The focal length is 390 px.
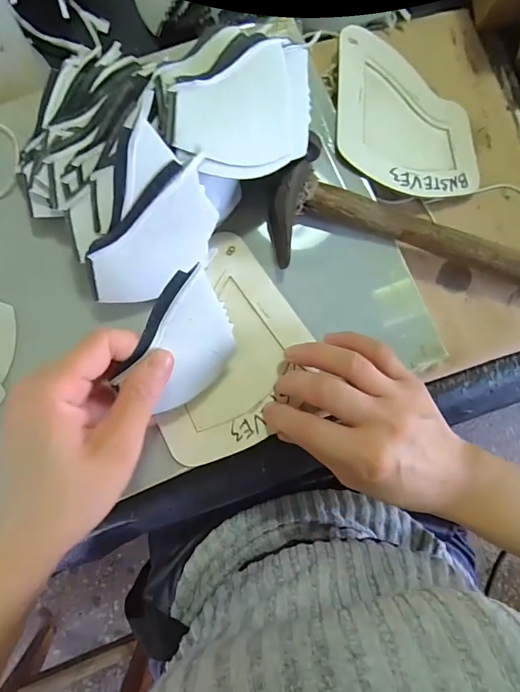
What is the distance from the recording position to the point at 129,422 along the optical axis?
0.648 feet

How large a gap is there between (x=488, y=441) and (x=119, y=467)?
119.2 centimetres

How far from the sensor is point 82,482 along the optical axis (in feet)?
0.598

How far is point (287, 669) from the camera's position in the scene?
0.566 ft

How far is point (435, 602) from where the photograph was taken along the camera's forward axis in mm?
193

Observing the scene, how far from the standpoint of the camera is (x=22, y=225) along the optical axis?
0.275m

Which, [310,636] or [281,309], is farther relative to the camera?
[281,309]

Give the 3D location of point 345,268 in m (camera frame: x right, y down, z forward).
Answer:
(0.063, -0.057, 0.290)

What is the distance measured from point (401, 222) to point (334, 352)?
0.115 m

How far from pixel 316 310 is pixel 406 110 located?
0.586 ft

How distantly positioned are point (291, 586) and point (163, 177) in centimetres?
26.3

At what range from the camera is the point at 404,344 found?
0.925 feet

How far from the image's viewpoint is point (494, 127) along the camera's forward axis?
0.328 m

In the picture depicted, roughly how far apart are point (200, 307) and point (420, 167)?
0.703 ft

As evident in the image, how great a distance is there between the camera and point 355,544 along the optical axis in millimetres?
298

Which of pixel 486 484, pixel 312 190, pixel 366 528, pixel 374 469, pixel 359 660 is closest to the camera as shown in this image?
pixel 359 660

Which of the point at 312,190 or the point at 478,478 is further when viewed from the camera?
the point at 312,190

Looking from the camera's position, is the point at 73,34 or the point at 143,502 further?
the point at 73,34

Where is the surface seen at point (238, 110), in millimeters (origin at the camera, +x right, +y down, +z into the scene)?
(-13, -138, 232)

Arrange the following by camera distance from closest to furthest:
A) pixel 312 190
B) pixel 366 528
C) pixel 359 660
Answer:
pixel 359 660 → pixel 312 190 → pixel 366 528

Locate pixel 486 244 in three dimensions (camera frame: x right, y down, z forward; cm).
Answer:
(16.6, -7.4, 28.9)

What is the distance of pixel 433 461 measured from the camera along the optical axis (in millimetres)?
233

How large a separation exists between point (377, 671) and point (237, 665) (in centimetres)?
6.1
